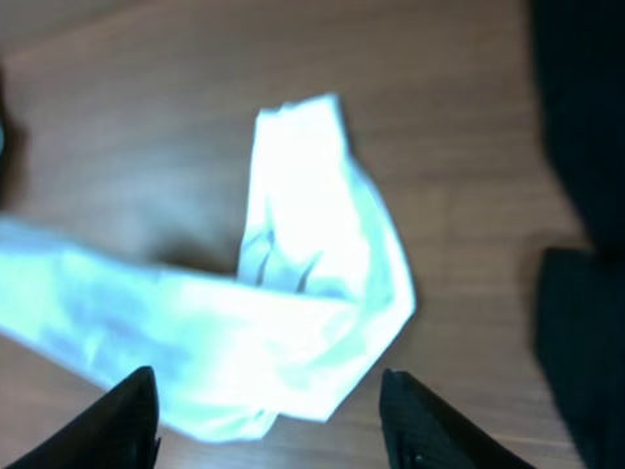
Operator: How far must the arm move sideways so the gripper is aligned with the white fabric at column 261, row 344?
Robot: 0.018 m to the left
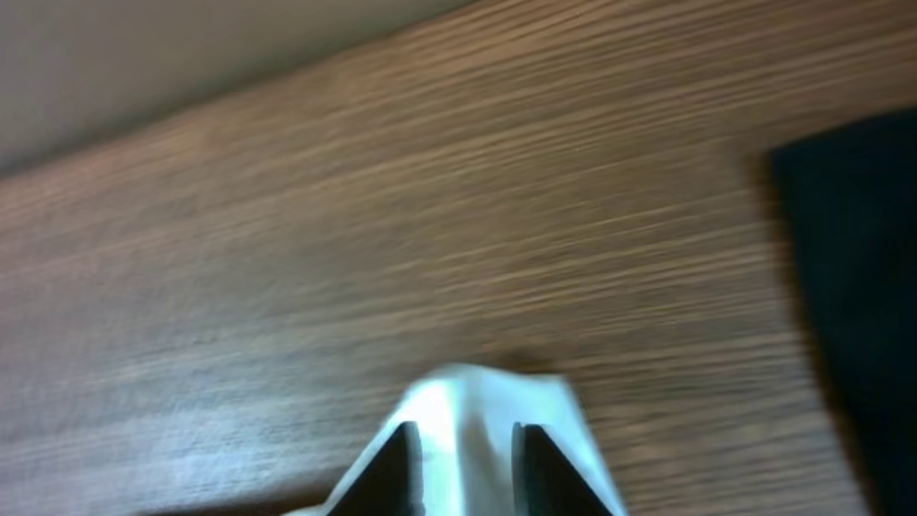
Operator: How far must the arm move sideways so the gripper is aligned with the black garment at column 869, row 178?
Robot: 0.105 m to the right
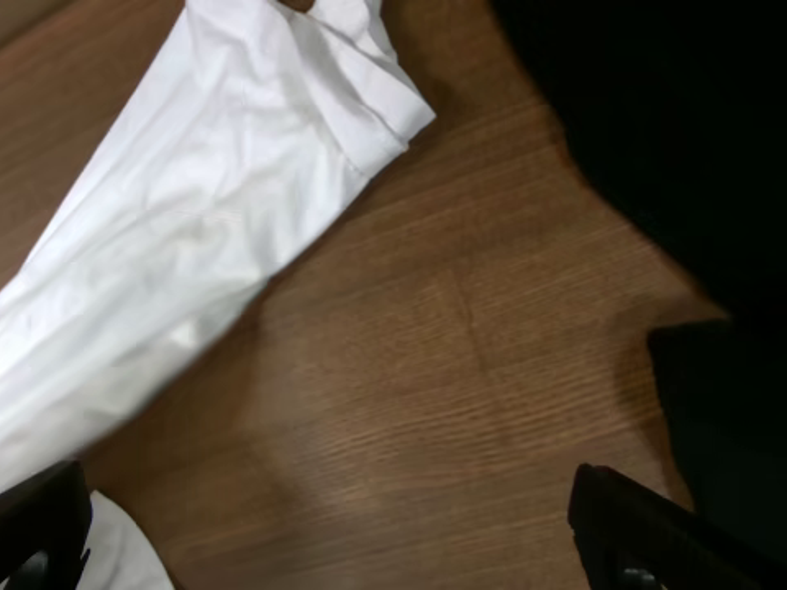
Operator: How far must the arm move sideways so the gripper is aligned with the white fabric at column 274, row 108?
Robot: 0.040 m to the left
